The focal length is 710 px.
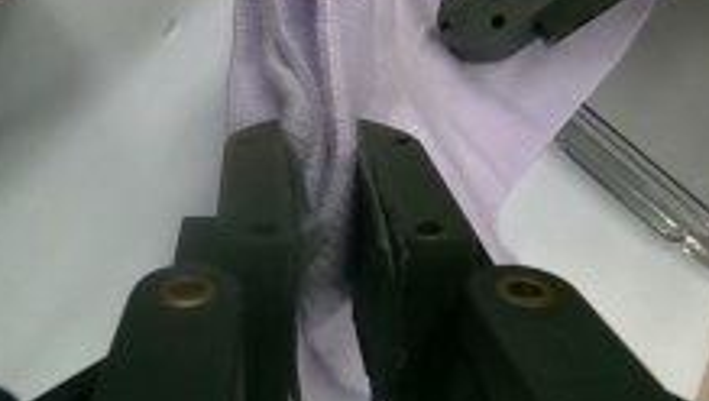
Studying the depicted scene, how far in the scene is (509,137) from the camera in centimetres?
17.9

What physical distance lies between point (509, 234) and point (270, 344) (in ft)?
0.36

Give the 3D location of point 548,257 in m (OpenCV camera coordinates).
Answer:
(0.046, 0.013, 0.181)

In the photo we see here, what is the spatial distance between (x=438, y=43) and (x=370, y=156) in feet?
0.29

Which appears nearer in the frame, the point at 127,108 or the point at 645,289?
the point at 127,108

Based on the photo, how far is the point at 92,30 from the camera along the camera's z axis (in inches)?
5.66

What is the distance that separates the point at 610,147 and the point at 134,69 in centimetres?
12.6

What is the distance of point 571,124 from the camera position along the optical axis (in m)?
0.19

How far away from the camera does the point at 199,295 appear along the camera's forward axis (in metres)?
0.07

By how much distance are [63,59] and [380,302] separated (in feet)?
0.31

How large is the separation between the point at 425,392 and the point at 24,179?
89mm

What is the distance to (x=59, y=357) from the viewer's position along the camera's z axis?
0.404ft

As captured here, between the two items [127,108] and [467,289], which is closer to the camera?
[467,289]

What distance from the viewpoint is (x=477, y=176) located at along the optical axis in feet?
0.56

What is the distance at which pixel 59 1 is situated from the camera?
5.60 inches

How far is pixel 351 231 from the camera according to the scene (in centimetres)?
9.7

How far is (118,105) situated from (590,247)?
0.12 metres

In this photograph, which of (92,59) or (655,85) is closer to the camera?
(92,59)

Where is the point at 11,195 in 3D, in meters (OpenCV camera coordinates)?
(-0.065, -0.001, 0.127)

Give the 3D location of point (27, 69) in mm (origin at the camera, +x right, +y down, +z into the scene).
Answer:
(-67, -27, 135)

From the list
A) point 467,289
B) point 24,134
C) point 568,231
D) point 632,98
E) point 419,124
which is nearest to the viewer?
point 467,289

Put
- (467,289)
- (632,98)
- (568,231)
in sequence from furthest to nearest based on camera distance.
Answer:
1. (632,98)
2. (568,231)
3. (467,289)

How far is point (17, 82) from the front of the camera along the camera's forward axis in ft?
0.44
